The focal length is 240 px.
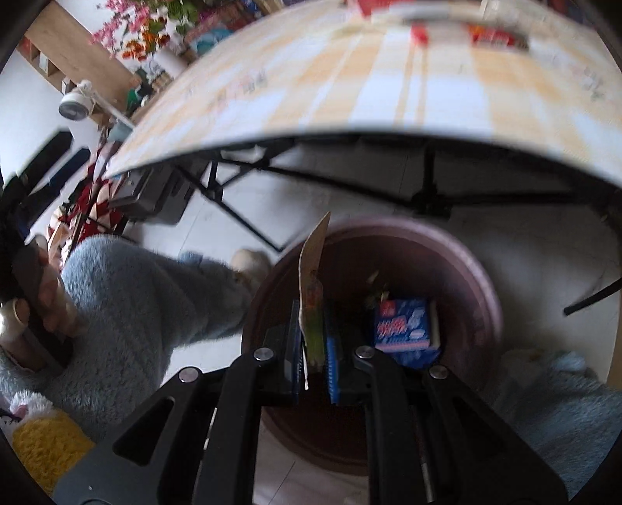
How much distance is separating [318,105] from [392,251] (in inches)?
7.70

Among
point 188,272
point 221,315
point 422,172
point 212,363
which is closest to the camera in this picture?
point 188,272

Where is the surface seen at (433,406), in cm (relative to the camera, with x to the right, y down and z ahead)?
(3.5, 4.6, 5.2)

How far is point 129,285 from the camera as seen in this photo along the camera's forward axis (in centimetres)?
23.3

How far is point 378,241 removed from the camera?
0.834 ft

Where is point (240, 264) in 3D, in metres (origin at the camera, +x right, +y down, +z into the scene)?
(-0.191, 0.042, 0.626)

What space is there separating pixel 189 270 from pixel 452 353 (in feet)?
1.42

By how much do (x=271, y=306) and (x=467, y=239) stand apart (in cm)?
49.0

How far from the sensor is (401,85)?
86 mm

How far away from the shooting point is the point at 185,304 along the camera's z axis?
32.1 cm

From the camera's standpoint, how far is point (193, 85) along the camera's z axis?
27.3 cm

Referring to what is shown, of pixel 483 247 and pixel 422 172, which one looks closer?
pixel 483 247

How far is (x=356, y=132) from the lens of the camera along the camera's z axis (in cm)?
8.5

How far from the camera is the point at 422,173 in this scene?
0.61 metres

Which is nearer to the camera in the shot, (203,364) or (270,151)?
(270,151)

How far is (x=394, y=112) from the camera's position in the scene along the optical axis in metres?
0.08

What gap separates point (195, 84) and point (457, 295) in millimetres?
453
